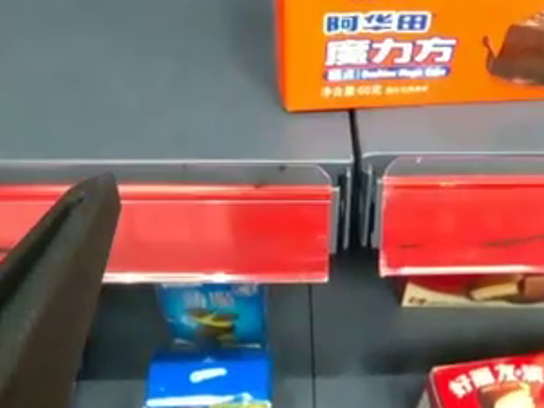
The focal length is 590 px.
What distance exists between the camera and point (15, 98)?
0.25 meters

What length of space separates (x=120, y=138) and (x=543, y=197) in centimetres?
16.5

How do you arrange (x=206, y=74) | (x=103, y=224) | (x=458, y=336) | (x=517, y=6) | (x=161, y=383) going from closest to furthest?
(x=103, y=224) → (x=517, y=6) → (x=206, y=74) → (x=161, y=383) → (x=458, y=336)

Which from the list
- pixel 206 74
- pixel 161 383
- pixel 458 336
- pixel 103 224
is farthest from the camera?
pixel 458 336

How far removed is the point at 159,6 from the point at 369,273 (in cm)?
42.4

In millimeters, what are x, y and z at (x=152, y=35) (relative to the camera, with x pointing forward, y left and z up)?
(278, 55, 78)

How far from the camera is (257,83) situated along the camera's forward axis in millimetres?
254

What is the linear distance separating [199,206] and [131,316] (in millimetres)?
445

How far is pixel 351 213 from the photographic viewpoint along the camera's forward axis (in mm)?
231

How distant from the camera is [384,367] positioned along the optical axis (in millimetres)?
583

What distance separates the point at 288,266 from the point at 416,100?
85mm

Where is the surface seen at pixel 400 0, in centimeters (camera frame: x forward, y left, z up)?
(20.4, -4.5, 7.1)

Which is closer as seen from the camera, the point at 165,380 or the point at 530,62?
the point at 530,62

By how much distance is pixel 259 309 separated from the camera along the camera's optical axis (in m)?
0.55

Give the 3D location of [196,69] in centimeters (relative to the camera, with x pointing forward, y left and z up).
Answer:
(26.1, 3.3, 5.9)

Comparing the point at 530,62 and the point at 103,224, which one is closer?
the point at 103,224

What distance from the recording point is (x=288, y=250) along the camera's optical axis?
0.754 ft

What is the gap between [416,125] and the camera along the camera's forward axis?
23.3cm

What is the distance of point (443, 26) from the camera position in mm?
212

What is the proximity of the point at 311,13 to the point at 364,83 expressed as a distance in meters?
0.04

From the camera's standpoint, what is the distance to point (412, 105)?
9.43 inches

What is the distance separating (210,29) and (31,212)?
0.12m

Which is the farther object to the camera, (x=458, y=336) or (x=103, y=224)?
(x=458, y=336)
